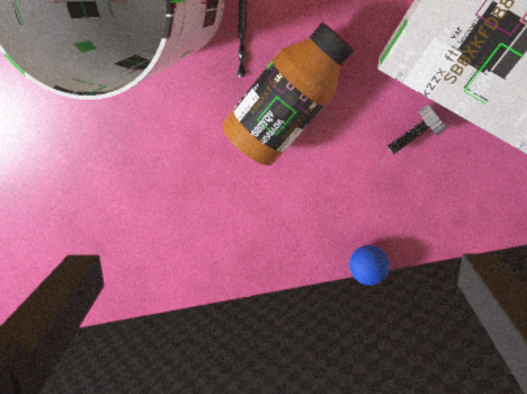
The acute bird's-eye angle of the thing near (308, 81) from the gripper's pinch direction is 51 degrees.
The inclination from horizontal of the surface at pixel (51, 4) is 88 degrees.
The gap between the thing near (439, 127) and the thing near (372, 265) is 81 millimeters.
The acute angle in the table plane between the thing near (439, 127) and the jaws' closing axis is 41 degrees.
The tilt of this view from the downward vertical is 25 degrees.
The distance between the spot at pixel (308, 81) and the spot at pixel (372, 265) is 160 millimeters.
